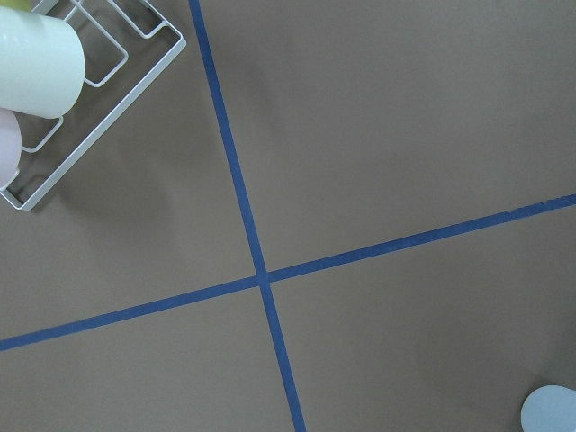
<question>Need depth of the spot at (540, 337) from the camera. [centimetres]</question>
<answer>37.6 centimetres.</answer>
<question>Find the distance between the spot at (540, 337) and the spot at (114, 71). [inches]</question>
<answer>18.3 inches.</answer>
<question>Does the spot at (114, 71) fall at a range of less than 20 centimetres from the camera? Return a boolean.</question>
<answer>False</answer>
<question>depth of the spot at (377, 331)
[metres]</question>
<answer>0.383 metres.</answer>
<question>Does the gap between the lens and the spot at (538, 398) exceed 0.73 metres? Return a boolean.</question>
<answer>False</answer>
